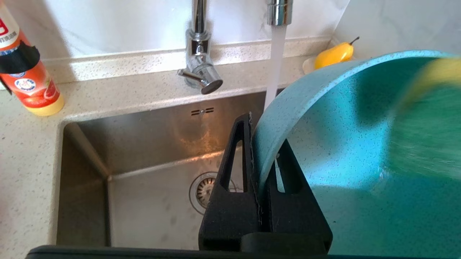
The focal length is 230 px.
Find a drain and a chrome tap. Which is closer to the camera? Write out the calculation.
Drain: pixel (202, 184), depth ≈ 58.0 cm
Chrome tap: pixel (200, 75), depth ≈ 41.3 cm
Comparison: 41.3 < 58.0
Closer: chrome tap
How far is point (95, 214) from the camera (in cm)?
45.0
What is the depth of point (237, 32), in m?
0.51
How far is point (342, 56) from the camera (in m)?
0.51
